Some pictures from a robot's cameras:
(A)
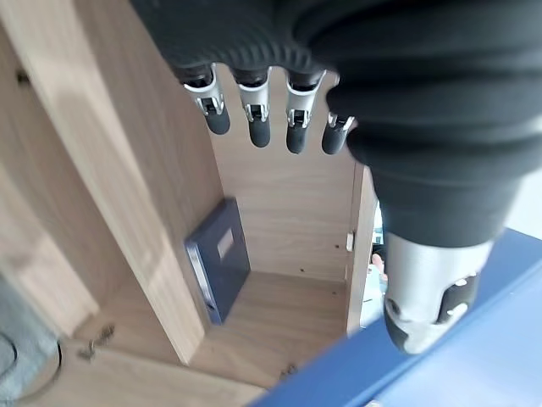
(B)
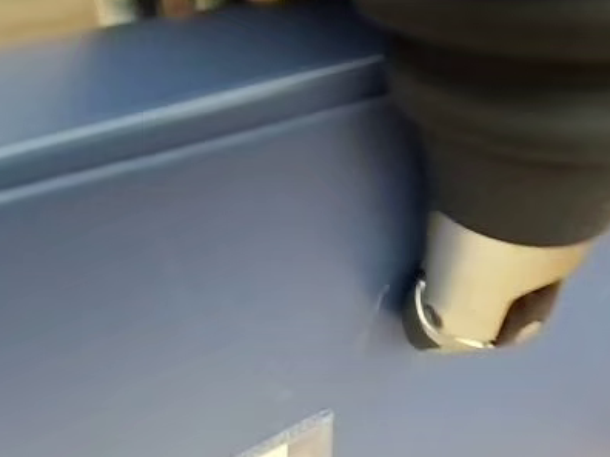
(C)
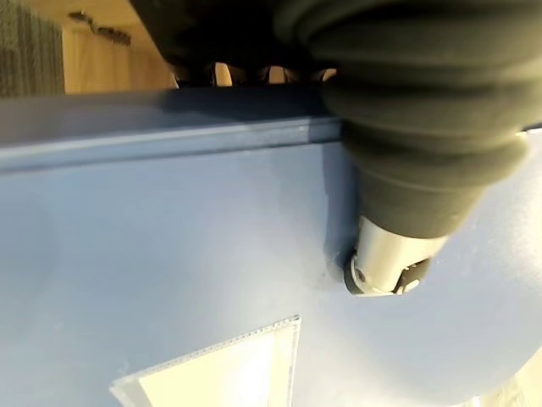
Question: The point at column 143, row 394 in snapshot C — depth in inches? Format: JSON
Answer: {"answer_in": 4.1}

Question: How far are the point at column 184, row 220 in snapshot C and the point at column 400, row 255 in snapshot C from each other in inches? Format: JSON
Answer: {"answer_in": 2.5}

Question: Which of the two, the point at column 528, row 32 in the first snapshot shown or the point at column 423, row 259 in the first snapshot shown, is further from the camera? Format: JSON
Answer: {"answer": "point at column 423, row 259 in the first snapshot shown"}

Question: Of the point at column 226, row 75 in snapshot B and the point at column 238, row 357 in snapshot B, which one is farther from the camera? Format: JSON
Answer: {"answer": "point at column 238, row 357 in snapshot B"}

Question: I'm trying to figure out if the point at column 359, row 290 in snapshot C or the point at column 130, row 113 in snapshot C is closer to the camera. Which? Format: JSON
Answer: {"answer": "point at column 130, row 113 in snapshot C"}

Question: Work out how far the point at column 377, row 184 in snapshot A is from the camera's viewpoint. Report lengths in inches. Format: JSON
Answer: {"answer_in": 2.9}

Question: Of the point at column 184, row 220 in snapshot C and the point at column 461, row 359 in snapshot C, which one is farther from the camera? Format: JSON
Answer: {"answer": "point at column 461, row 359 in snapshot C"}

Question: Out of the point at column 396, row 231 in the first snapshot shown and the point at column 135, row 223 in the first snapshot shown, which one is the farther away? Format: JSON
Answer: {"answer": "point at column 135, row 223 in the first snapshot shown"}

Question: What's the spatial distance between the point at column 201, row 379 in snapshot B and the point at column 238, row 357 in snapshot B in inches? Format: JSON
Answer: {"answer_in": 0.3}

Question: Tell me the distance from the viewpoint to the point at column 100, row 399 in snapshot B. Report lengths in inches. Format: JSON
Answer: {"answer_in": 3.3}

